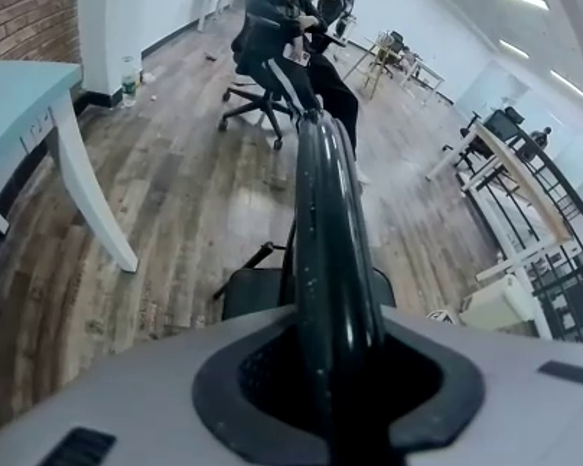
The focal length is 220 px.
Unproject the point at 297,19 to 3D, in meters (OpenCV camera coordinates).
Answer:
(-0.016, -1.150, 0.854)

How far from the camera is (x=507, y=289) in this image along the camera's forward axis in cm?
91.5

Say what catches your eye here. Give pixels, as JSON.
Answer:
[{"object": "round black frame tube", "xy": [326, 234]}]

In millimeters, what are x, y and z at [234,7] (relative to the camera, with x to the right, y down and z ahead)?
(-1611, -5106, 3503)

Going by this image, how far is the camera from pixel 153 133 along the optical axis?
1.19 m

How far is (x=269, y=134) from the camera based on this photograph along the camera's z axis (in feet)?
4.91

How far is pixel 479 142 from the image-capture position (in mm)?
2221

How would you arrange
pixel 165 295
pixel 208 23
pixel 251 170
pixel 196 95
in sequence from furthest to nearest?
pixel 208 23 → pixel 196 95 → pixel 251 170 → pixel 165 295

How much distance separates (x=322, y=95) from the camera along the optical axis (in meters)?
1.18

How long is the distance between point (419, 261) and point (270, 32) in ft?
5.55

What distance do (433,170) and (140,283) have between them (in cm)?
250.0

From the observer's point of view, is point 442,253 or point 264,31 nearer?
point 264,31

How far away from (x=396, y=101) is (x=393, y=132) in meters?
1.49

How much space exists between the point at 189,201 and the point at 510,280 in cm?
189.4

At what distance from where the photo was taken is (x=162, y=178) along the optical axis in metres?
1.07

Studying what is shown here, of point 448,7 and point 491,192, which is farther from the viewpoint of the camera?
point 448,7

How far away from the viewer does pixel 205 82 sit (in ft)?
5.29

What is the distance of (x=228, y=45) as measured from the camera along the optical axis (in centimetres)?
219.6
